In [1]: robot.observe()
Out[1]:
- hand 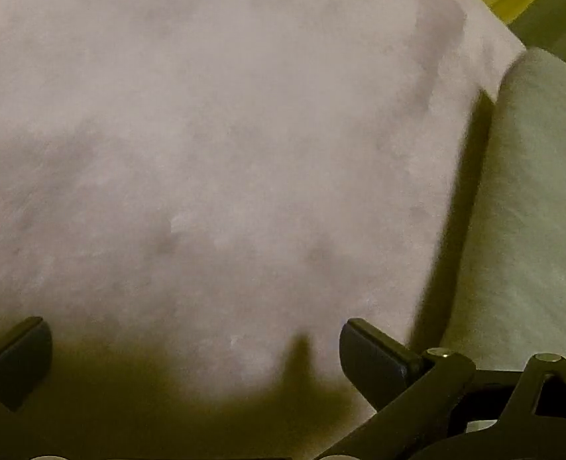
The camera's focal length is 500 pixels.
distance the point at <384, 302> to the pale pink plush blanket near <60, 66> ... 7.2in
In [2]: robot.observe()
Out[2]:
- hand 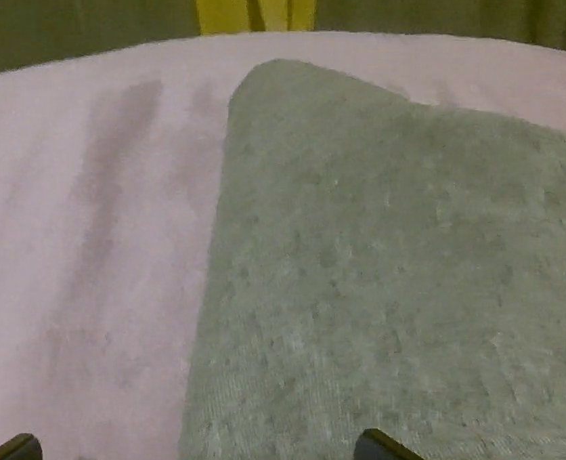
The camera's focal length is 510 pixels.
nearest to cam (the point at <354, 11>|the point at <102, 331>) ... the point at <102, 331>
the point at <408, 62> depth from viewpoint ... 16.9in
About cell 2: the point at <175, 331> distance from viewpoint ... 8.7in
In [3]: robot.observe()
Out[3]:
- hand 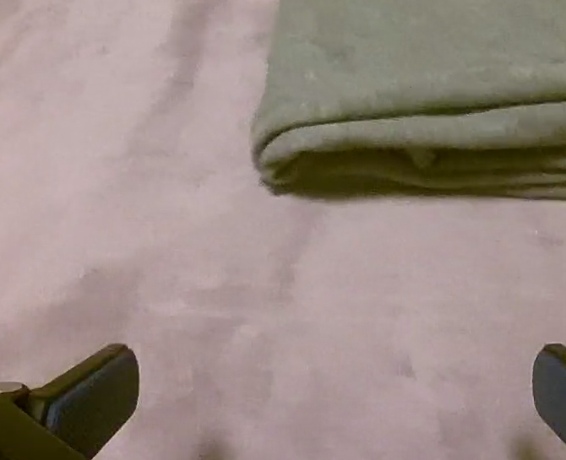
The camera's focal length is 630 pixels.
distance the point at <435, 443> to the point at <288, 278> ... 3.9in
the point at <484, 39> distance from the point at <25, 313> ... 10.9in
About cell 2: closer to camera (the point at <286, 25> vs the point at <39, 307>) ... the point at <39, 307>
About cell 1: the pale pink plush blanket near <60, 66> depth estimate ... 7.4in
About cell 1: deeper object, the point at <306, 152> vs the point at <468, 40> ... the point at <468, 40>
